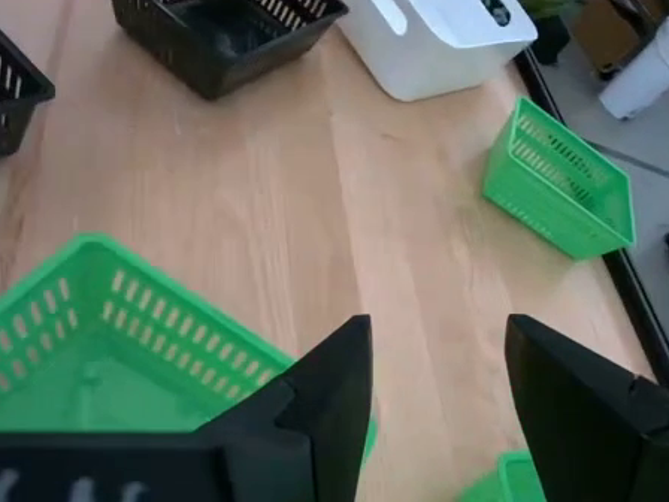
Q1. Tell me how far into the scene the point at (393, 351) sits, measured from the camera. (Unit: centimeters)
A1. Approximately 30.6 centimeters.

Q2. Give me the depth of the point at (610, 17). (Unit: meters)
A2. Approximately 3.070 meters.

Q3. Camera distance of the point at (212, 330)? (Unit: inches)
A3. Approximately 8.6 inches.

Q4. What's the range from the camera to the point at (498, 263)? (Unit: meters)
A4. Approximately 0.394 meters.

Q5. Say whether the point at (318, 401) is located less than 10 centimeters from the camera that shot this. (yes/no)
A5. Yes.

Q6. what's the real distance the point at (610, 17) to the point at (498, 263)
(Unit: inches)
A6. Approximately 140.9 inches.

